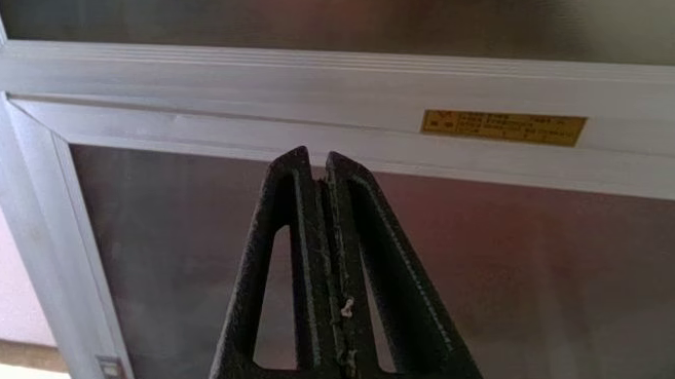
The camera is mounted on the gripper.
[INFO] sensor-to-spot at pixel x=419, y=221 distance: 18.3 inches
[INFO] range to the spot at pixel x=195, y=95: 15.4 inches
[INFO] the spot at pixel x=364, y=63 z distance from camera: 14.6 inches
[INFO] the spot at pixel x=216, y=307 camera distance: 22.1 inches
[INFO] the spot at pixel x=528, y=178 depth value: 16.4 inches
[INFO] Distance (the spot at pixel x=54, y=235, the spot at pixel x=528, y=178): 13.9 inches
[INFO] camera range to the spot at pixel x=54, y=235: 20.0 inches
